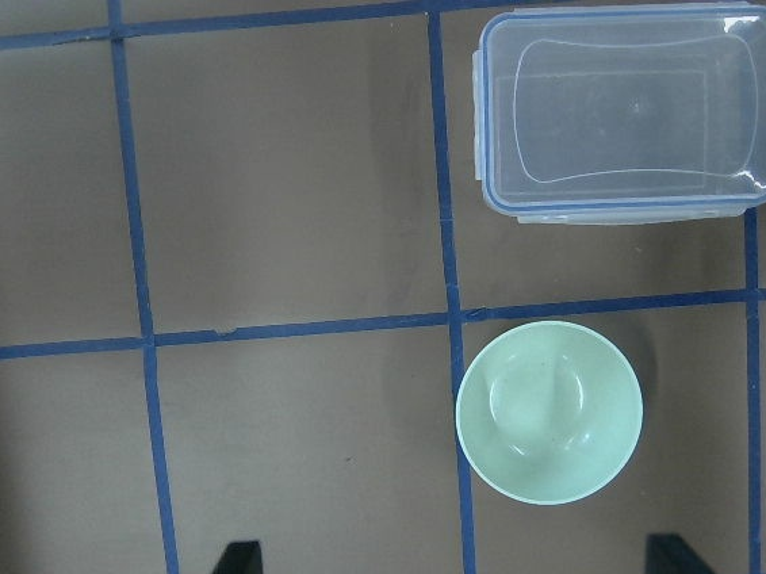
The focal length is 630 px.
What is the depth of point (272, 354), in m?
0.500
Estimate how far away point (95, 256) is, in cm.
49.3
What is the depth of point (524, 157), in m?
0.419
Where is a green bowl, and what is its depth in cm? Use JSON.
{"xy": [550, 409], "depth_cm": 49.8}
